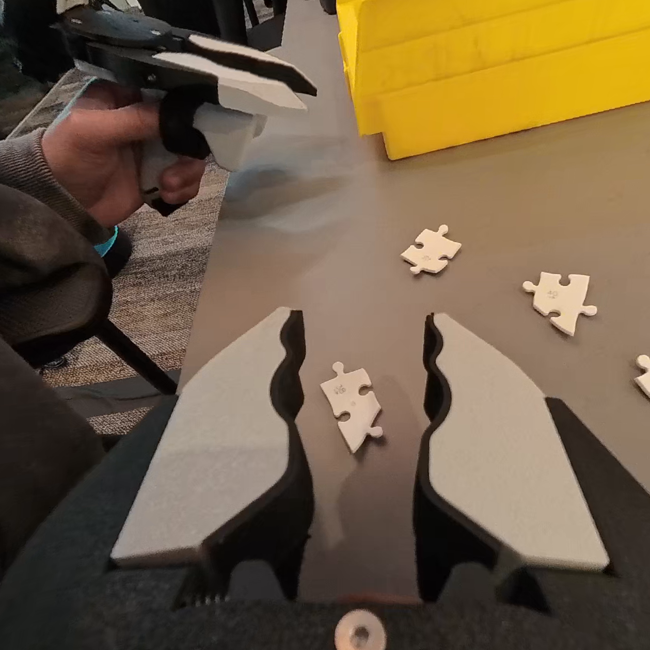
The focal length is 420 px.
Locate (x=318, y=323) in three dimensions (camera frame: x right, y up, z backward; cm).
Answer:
(-0.2, -0.1, -23.5)

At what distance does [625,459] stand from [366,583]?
0.361ft

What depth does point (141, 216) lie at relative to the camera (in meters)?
1.769

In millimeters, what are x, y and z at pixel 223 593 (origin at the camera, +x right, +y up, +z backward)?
(-16, -43, -65)

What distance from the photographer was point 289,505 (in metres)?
0.070

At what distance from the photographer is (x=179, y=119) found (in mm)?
284

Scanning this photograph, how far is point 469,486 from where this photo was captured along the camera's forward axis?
0.068 m

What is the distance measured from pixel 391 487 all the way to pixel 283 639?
5.01 inches

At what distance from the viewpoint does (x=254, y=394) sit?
0.303 ft

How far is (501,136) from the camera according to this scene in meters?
0.304

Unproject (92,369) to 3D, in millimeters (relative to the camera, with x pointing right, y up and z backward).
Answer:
(-663, -140, -1279)

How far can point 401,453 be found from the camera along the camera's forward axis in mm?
174

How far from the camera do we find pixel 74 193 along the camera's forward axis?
309 mm

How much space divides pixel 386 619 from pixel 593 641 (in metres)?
0.027

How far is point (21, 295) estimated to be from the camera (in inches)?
11.54

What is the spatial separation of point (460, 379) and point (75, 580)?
0.078 meters
